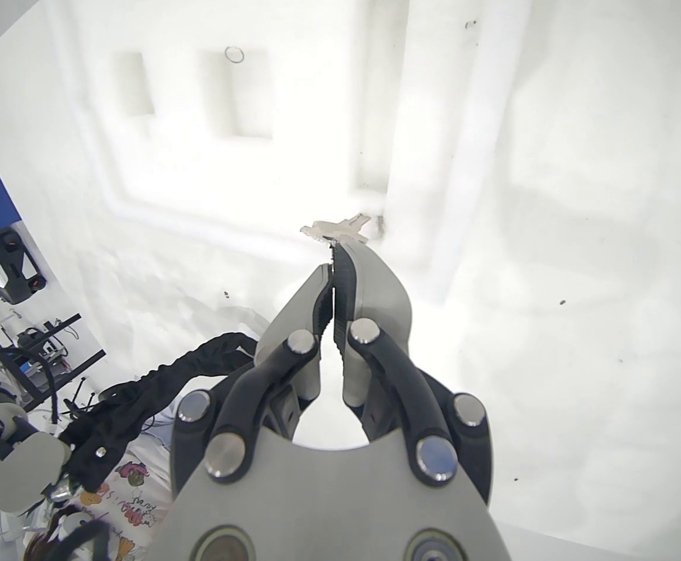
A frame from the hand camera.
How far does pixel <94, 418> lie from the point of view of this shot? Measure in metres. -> 0.252 m
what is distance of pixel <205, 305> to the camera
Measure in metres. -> 0.347 m
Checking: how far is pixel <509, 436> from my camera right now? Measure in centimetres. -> 26.2 cm
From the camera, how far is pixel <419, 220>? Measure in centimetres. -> 15.3 cm
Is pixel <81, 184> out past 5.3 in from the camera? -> yes
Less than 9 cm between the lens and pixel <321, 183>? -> no
